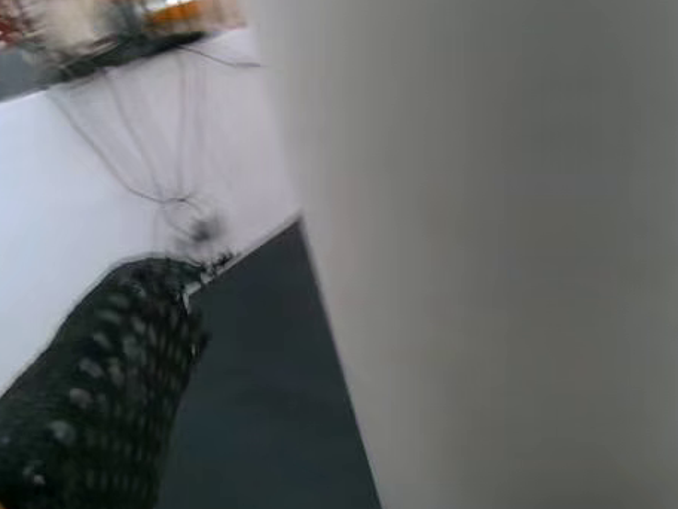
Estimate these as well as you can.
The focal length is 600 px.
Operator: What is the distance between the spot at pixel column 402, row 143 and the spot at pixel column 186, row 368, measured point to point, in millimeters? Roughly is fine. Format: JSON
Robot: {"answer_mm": 56}
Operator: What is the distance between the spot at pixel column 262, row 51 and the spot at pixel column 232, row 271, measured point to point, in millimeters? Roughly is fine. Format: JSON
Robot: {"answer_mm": 487}
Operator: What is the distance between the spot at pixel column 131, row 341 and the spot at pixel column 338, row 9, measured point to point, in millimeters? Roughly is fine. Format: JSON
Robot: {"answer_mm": 52}
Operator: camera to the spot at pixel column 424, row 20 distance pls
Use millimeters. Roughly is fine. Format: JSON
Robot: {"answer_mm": 34}
